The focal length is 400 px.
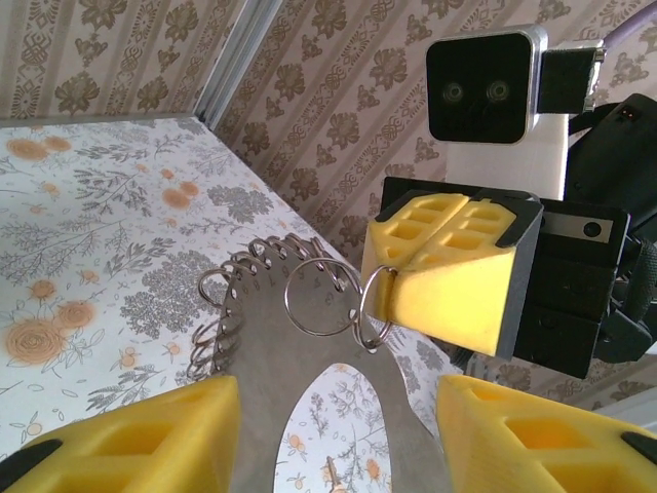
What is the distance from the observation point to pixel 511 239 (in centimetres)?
12.1

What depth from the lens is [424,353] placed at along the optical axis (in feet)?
2.26

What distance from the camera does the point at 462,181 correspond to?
0.18 metres

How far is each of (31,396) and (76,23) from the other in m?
0.46

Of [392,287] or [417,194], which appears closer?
[392,287]

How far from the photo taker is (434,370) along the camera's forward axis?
674 mm

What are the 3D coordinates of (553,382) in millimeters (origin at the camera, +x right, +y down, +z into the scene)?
(417, 254, 745)

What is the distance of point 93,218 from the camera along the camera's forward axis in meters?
0.47

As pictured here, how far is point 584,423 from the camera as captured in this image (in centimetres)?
6.7

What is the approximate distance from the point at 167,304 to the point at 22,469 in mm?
423

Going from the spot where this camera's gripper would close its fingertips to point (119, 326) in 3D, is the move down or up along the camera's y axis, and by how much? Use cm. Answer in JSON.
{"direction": "down", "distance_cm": 4.6}

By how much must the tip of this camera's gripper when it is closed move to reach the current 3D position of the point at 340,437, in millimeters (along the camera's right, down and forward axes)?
(8, 189, 375)

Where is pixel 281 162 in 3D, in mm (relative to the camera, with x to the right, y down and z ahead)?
(-104, -174, 828)

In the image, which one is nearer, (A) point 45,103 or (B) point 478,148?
(B) point 478,148

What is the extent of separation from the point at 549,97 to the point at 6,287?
1.469 feet

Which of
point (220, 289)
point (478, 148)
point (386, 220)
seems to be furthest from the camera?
point (220, 289)

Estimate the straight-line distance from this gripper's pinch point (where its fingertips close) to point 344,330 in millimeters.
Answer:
21

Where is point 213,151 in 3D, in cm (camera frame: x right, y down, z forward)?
(-22.0, -17.7, 73.7)

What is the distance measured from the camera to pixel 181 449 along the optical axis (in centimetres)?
6.2

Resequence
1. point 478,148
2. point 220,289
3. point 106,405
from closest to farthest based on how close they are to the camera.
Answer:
point 478,148 → point 106,405 → point 220,289

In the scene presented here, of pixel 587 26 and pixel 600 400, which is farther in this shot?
pixel 600 400

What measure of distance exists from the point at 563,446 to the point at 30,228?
0.50 m

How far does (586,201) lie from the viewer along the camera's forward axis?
0.21 meters

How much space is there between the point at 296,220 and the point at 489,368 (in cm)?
47.4

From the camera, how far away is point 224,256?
564 mm

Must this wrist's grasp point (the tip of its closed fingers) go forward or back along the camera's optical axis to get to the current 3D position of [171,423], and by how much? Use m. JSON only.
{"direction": "back", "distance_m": 0.024}

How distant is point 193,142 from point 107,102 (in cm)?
14.5
